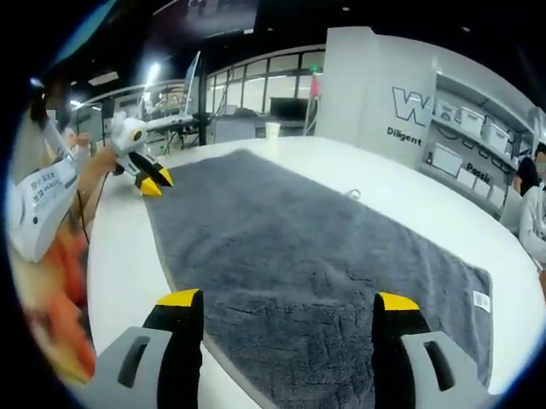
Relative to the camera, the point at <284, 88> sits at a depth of 136 in.
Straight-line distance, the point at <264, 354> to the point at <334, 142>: 43 in.
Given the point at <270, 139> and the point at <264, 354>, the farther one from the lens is the point at <270, 139>.
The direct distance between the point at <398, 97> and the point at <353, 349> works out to 112 in.
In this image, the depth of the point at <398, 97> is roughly 69 in.
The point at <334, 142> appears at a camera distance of 40 in.
